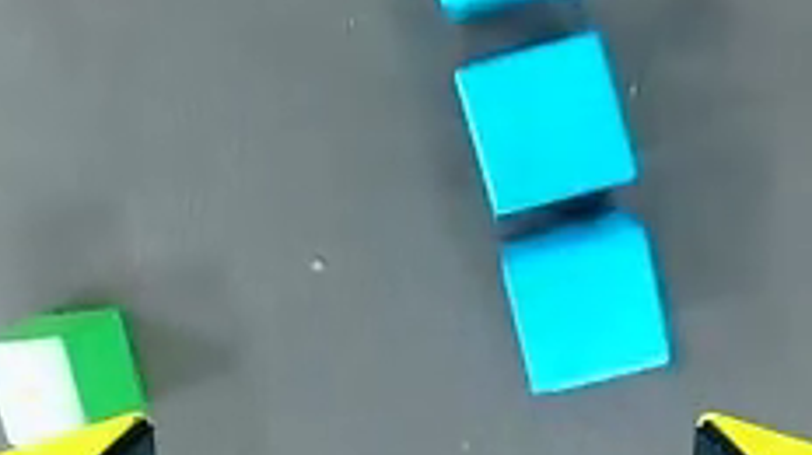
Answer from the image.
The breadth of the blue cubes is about 1.2 in.
